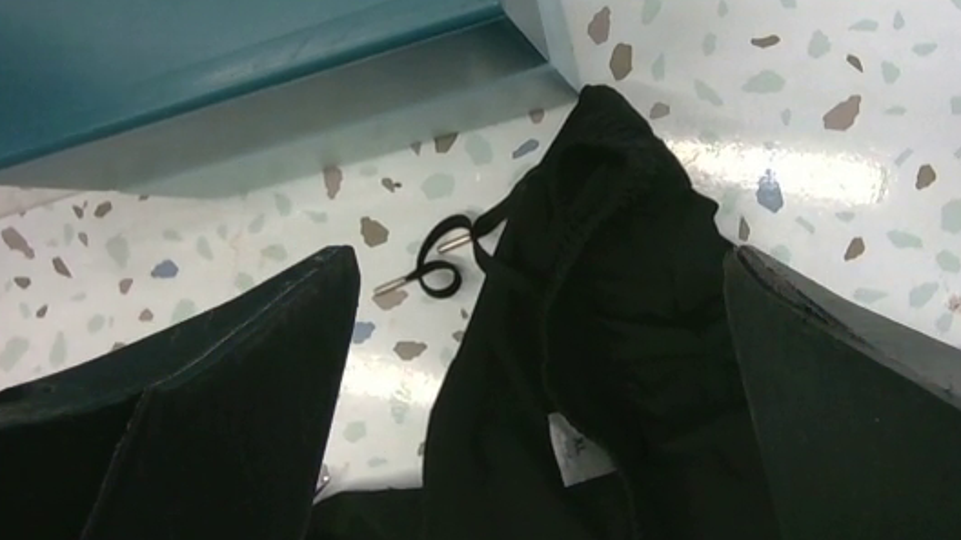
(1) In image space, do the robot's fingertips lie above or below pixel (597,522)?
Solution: The robot's fingertips appear above pixel (597,522) in the picture.
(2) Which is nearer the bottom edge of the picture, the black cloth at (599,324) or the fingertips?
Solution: The black cloth at (599,324) is closer to the bottom edge than the fingertips.
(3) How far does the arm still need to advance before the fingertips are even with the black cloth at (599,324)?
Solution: 0.081 meters.
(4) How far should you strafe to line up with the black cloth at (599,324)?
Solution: Probably 0.028 meters right.
